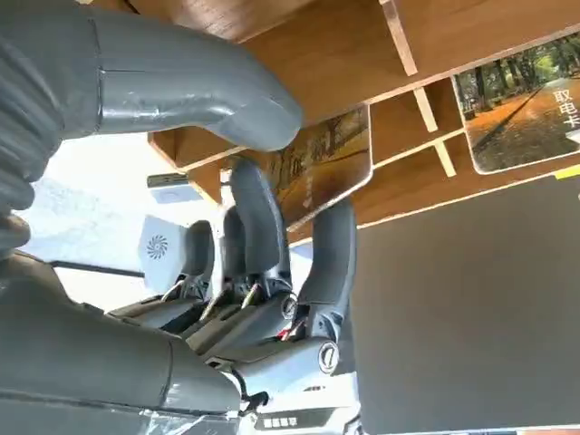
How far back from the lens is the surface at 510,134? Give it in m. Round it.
~0.13 m
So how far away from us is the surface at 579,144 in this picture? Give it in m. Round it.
~0.13 m
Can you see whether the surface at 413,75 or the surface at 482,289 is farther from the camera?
the surface at 482,289
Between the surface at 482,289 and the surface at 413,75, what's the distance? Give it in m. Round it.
~0.15 m
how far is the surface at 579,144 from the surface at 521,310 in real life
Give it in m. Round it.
~0.12 m
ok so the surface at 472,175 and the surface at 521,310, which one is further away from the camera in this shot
the surface at 521,310
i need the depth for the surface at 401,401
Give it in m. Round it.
~0.22 m
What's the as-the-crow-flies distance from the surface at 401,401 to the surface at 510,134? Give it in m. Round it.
~0.16 m
